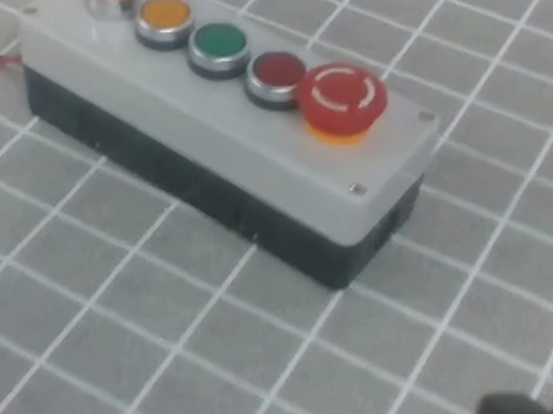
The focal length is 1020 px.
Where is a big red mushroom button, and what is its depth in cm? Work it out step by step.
Location: (341, 95)
Edge pixels: (310, 71), (369, 130)
Apparent span = sqrt((369 - 310)^2 + (130 - 71)^2) = 83 px
Real span: about 3.8 cm
Distance = focal length * real span / apparent span = 1020 * 3.8 / 83 = 46.7 cm
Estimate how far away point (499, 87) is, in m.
0.57
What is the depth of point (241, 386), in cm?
45.4
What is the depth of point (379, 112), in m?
0.45
